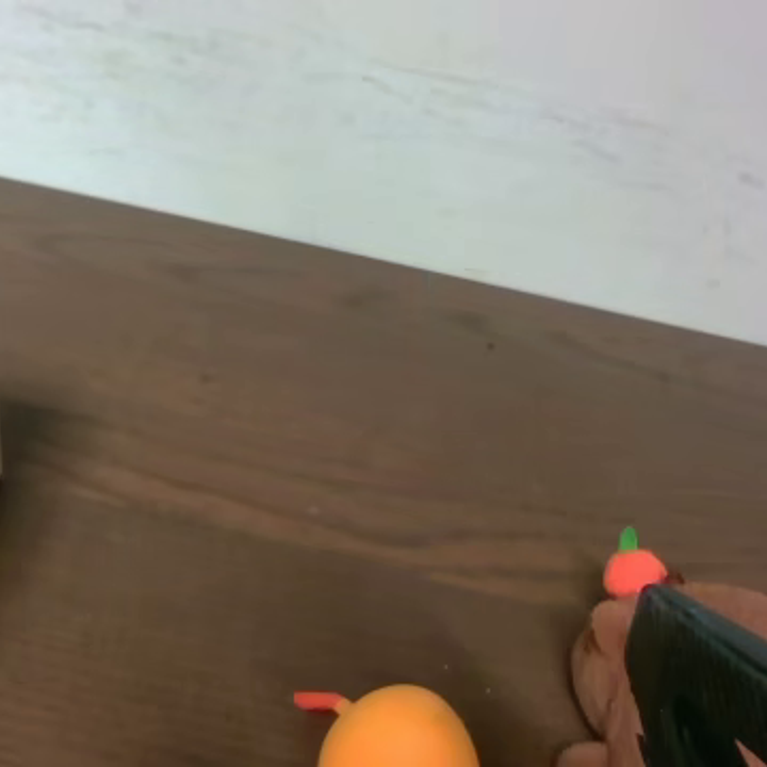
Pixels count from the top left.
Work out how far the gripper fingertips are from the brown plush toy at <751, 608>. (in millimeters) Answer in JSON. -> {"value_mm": 193}
